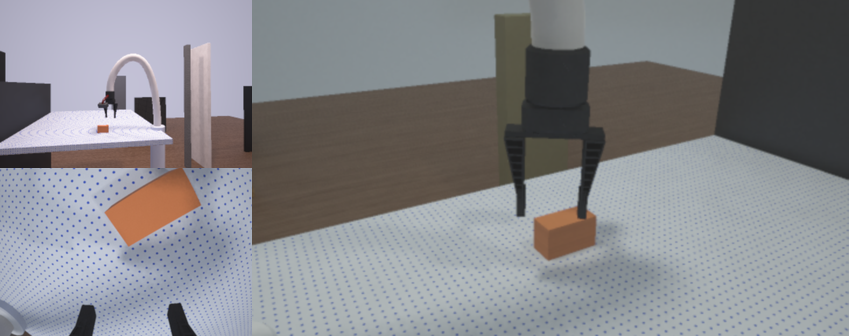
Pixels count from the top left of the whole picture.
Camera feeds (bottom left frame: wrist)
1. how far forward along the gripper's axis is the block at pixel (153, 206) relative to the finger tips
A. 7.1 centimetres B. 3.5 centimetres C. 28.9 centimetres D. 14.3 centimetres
B
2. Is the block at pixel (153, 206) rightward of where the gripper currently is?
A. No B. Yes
B
